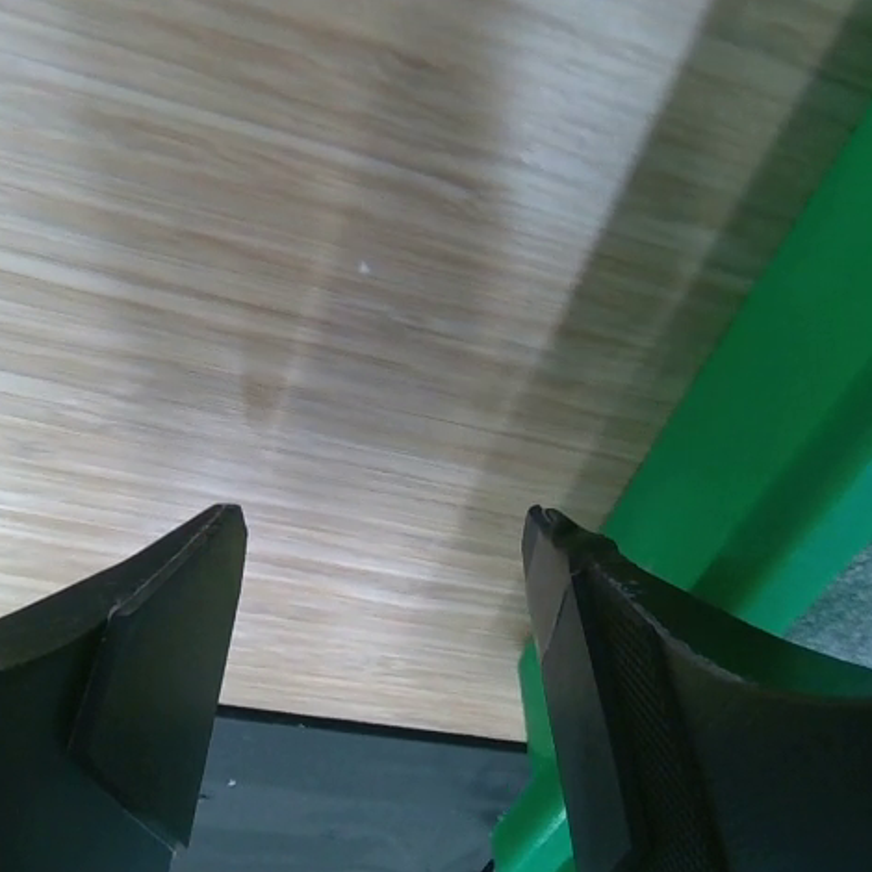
From the fingertips, the distance to the black strip at (357, 798) comes to 6 inches.
Lining my fingers up with the green plastic tray at (839, 362) takes a sideways move of 3 inches to the right.
